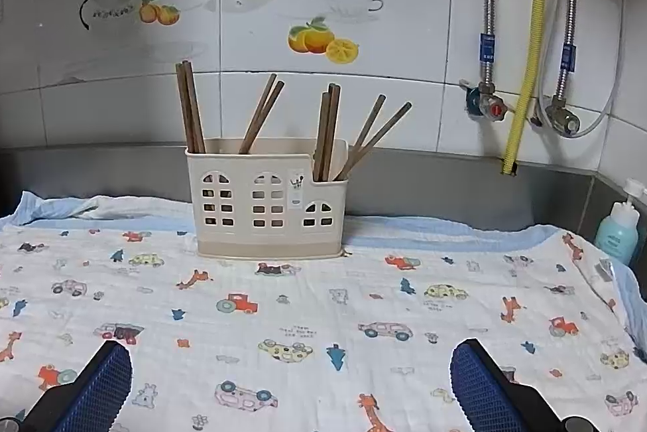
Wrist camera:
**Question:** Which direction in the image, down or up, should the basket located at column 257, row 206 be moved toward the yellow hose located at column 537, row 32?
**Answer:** up

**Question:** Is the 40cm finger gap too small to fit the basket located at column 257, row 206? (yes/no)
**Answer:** no

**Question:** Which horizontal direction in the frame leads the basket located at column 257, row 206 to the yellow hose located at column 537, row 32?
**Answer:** right

